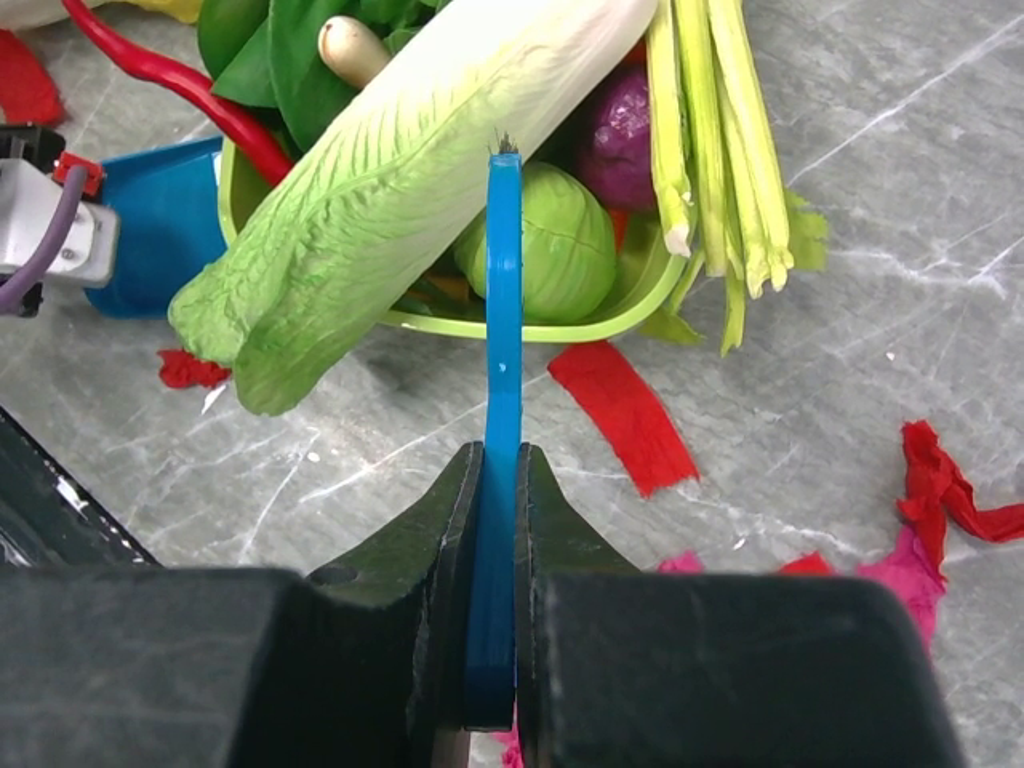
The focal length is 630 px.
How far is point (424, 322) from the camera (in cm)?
35.3
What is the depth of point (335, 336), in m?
0.317
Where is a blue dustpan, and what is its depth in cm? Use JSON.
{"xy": [162, 191], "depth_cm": 45.5}
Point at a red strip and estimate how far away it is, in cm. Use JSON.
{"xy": [596, 375], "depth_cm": 41.6}
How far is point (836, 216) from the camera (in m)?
0.407
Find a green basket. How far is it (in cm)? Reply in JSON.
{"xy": [663, 268], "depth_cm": 34.7}
